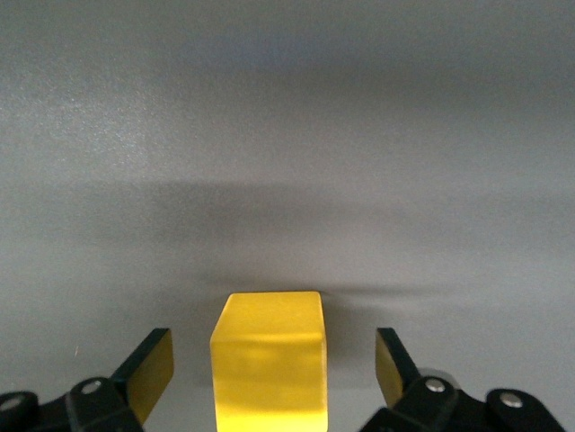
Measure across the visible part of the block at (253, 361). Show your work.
Actual span ~ 4.7 cm
Endpoints: (211, 361), (326, 361)
Span in the image = 326 - 211 = 115 px
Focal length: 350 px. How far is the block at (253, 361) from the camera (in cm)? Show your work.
Distance from the camera = focal length * actual span / span in the image = 350 * 4.7 / 115 = 14.3 cm
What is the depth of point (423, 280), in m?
0.19
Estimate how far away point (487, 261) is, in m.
0.19
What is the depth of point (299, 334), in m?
0.14
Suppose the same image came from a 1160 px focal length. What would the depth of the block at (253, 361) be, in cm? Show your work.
Distance from the camera = focal length * actual span / span in the image = 1160 * 4.7 / 115 = 47.4 cm
